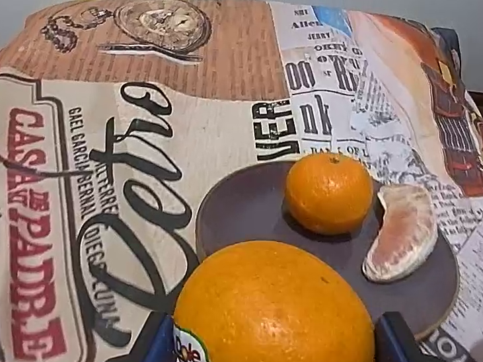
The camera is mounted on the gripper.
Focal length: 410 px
**Question:** If I want a cropped picture showing the large orange located at (274, 335) without the peeled citrus segment, should I cut from the right or left side?
**Answer:** right

**Question:** When the large orange located at (274, 335) is spotted before the peeled citrus segment during a straight side-to-side glance across the photo, toward which side, left or right, is the glance moving?
**Answer:** right

**Question:** Would a student be correct in claiming the camera is closer to the large orange located at (274, 335) than to the peeled citrus segment?
**Answer:** yes

